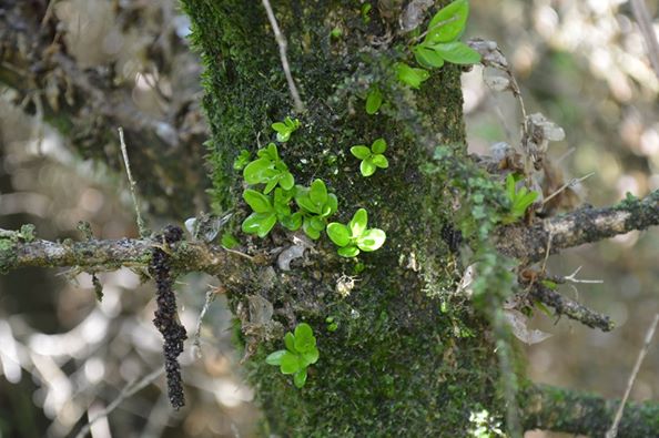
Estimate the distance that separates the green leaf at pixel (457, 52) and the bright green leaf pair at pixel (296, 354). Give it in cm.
13.4 centimetres

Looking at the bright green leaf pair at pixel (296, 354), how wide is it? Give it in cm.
2.1 centimetres

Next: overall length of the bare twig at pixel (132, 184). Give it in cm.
4.4 centimetres

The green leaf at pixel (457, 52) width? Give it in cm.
0.9 centimetres

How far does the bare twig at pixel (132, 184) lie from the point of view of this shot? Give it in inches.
17.7 inches

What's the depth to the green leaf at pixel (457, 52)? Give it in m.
0.430 metres

